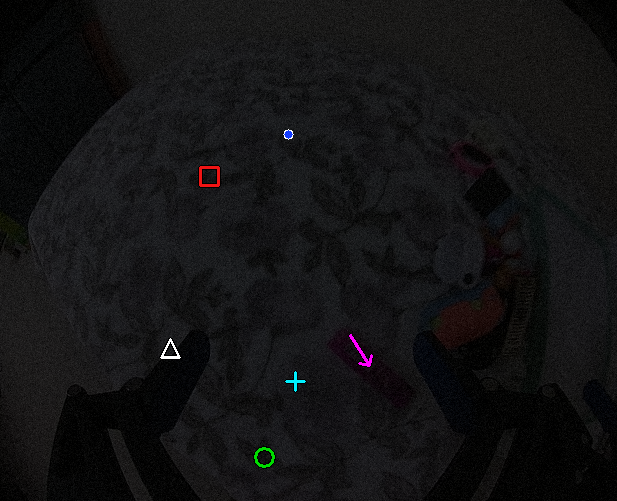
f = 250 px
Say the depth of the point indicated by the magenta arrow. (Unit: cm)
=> Approx. 16.2 cm.
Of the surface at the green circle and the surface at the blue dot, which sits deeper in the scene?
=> The surface at the blue dot.
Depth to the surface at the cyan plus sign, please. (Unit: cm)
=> Approx. 16.9 cm.
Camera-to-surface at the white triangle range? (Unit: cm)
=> Approx. 17.9 cm.
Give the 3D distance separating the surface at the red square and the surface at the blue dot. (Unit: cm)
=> Approx. 10.3 cm.
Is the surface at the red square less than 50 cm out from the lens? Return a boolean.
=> True
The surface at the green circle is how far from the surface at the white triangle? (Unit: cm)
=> Approx. 12.5 cm.
